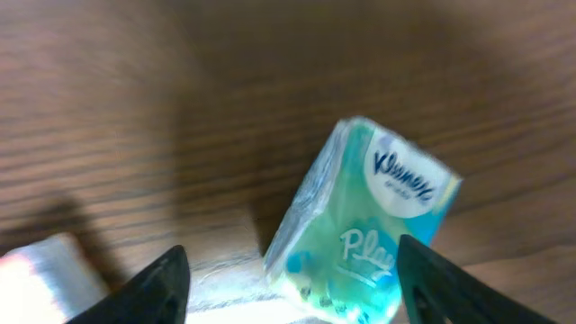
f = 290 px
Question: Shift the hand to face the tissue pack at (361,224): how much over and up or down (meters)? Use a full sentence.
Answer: To point right at the tissue pack at (361,224), I need to shift 0.027 metres right and 0.008 metres up.

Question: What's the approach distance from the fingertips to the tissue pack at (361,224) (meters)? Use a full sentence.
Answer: Along the gripper's pointing direction, the tissue pack at (361,224) lies ahead of the fingertips by 0.013 metres.

